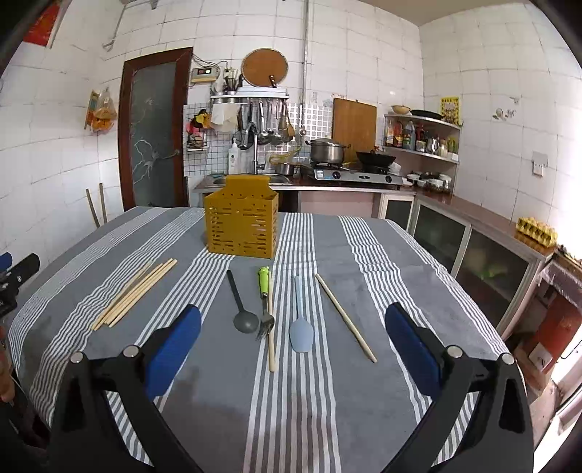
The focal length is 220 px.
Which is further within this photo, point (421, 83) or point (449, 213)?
point (421, 83)

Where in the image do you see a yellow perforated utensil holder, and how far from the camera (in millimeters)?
(241, 226), 461 millimeters

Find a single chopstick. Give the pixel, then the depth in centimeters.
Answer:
(346,317), 31.2 centimeters

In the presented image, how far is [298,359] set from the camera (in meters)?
0.25

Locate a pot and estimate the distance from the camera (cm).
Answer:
(327, 151), 140.0 cm

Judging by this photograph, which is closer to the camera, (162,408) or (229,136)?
(162,408)

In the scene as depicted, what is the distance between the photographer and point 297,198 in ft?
4.34

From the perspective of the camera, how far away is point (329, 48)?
55.10 inches

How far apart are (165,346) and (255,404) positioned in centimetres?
17.2

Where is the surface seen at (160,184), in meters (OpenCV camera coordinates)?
(-1.100, -0.459, 1.609)

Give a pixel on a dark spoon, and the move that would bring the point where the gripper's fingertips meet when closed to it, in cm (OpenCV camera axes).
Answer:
[238, 302], offset (-8.5, 6.4, 21.1)

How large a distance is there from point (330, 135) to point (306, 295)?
5.584 feet

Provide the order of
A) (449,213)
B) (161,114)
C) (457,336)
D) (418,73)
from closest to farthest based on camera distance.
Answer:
(457,336)
(449,213)
(161,114)
(418,73)

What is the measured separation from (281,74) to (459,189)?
1805 millimetres

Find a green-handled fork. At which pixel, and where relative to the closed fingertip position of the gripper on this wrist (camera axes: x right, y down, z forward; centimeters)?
(264, 302), offset (-4.3, 6.3, 21.4)

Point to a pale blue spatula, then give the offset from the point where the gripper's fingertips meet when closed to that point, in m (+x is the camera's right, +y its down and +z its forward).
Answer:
(300, 320), offset (0.012, 0.079, 0.175)

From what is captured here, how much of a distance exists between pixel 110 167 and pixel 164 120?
64.2 cm

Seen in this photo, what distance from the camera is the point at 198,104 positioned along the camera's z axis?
140.2 cm

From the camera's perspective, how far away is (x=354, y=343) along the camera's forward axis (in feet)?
0.89

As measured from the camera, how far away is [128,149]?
1.41 m

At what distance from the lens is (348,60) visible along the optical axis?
4.833ft

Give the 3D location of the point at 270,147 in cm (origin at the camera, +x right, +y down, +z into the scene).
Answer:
(-16.0, -71.2, 164.0)

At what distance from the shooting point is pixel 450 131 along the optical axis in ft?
4.84
